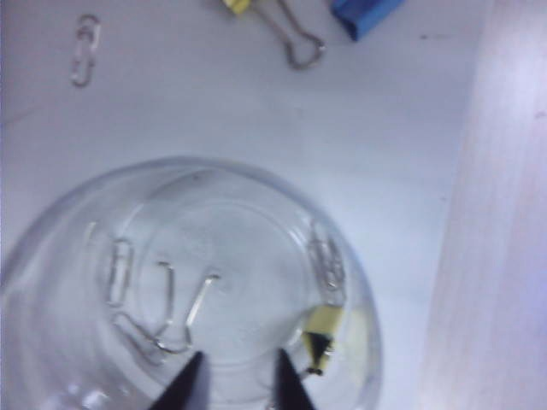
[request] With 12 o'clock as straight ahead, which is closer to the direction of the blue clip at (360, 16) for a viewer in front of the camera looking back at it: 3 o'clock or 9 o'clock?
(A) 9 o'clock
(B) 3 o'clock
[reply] (A) 9 o'clock
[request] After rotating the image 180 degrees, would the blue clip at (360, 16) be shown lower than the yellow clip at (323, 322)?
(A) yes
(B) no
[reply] (A) yes
